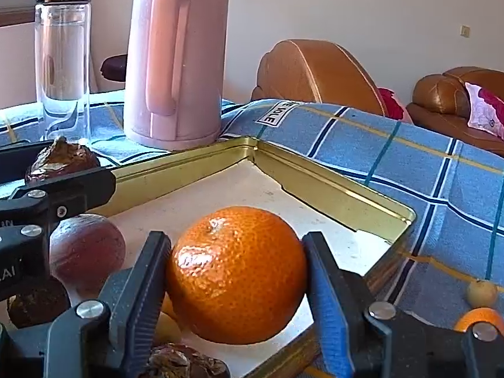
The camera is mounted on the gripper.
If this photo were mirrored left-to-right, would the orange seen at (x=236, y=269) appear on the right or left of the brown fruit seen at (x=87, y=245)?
Left
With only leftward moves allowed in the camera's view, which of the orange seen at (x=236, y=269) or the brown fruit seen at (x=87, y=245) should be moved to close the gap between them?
The orange
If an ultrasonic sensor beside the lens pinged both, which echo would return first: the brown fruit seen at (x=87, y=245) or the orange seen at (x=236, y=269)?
The orange
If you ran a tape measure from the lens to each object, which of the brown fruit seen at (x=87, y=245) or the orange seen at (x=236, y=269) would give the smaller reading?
The orange
